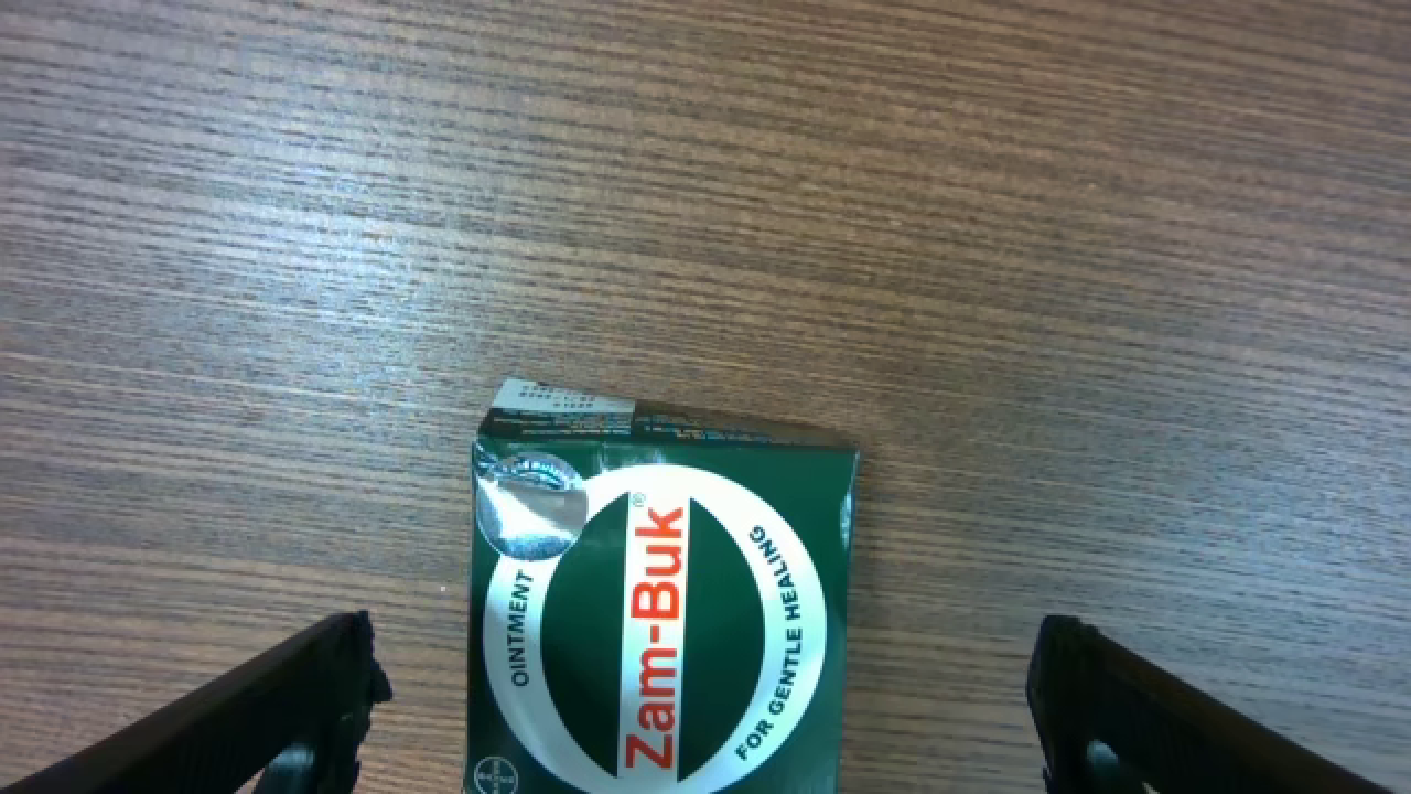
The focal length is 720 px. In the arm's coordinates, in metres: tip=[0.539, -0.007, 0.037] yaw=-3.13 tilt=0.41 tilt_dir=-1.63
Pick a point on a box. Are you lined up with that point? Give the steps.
Box: pixel (664, 541)
Going straight down, the gripper lands at: (697, 602)
Offset right in the picture: about -0.006 m
Offset up in the picture: about 0.010 m
Picture right, in the arm's axes = (cos(yaw), sin(yaw)) = (cos(-3.13), sin(-3.13)) = (-1.000, -0.012)
Picture up, in the arm's axes = (-sin(yaw), cos(yaw)) = (0.012, -1.000)
Move = offset right * picture right + offset up * picture up = -0.006 * (-1.000, -0.012) + 0.010 * (0.012, -1.000) = (0.006, -0.010) m
Goal = tip + move = (0.539, -0.007) + (0.006, -0.010) = (0.545, -0.017) m
Distance to move = sqrt(0.006^2 + (-0.010)^2) = 0.012 m
Lined up (within 0.02 m)? 0.012 < 0.02, so yes
